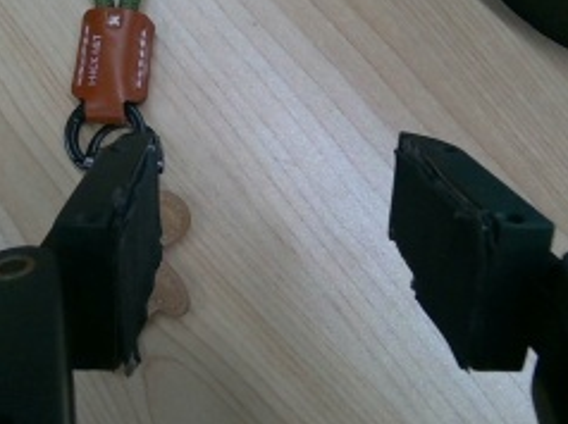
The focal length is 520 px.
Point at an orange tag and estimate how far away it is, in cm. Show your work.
Location: (115, 41)
Endpoints: (105, 121), (120, 8)
Size in the image = √((120 - 105)² + (121 - 8)²) = 114 px
True size ≈ 4.0 cm
Distance = focal length × true size / size in the image = 520 × 4.0 / 114 = 18.2 cm
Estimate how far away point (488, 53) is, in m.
0.189
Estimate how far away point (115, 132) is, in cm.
17.9
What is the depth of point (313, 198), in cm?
17.7
